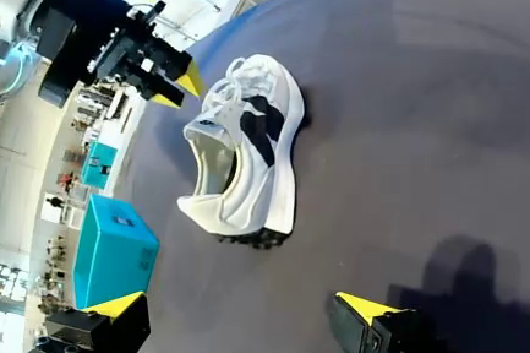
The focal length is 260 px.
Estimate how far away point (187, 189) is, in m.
0.510
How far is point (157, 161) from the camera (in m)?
0.706
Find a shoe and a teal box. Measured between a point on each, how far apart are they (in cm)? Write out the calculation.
Shoe: at (239, 137), depth ≈ 27.5 cm
Teal box: at (116, 251), depth ≈ 48.9 cm
Gap across the image ≈ 31.1 cm
Depth gap = 48.9 - 27.5 = 21.4 cm
Distance = √(gap across the image² + depth gap²) = √(31.1² + 21.4²) = 37.8 cm
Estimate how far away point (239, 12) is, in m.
2.605
